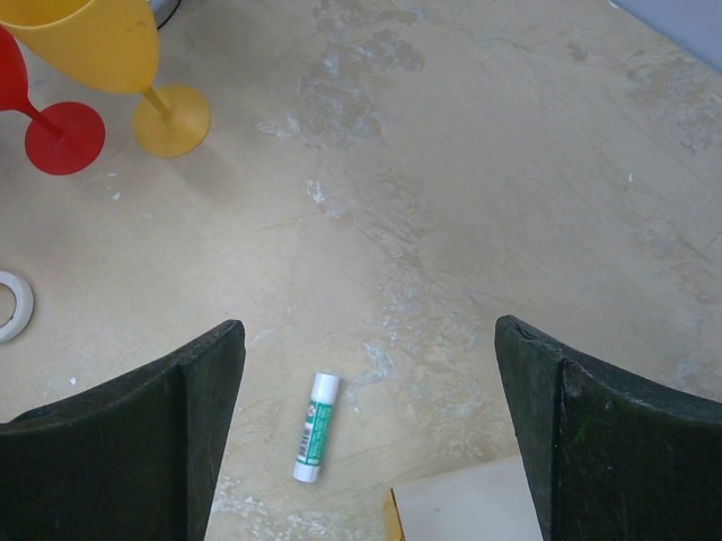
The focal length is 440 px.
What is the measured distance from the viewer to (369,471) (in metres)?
0.35

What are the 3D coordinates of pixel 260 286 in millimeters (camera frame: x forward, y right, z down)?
(383, -94, 9)

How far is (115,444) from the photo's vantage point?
0.248 feet

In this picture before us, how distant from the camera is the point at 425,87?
42.0 centimetres

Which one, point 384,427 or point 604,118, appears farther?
point 604,118

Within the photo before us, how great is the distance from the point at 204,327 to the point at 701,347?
42.1 centimetres

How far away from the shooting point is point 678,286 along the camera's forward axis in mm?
379

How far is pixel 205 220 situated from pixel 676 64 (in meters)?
0.47

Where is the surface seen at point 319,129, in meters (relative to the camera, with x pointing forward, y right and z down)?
(0.413, -0.046, -0.138)

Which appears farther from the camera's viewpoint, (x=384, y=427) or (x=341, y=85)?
(x=341, y=85)

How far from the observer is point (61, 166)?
1.333ft

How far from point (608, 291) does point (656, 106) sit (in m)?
0.19

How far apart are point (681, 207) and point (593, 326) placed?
0.458ft

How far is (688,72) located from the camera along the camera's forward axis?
0.42 m

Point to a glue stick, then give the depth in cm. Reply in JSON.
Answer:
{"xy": [314, 427], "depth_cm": 34.1}

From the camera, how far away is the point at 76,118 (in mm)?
415

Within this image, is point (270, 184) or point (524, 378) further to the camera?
point (270, 184)

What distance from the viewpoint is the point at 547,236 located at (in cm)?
39.0
